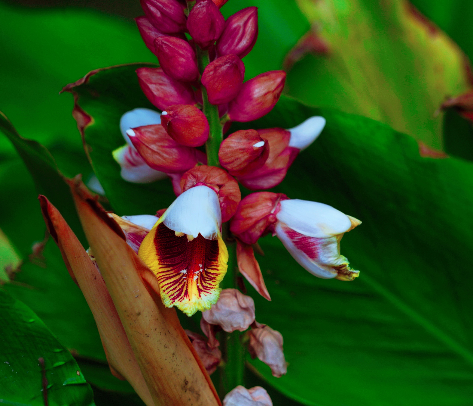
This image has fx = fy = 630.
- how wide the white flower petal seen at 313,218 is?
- 0.6 inches
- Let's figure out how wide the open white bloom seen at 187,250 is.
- 1.4 inches
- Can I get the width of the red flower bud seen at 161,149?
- 0.6 inches
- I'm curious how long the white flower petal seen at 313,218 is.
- 1.2 inches
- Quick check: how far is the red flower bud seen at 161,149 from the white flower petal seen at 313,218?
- 2.8 inches
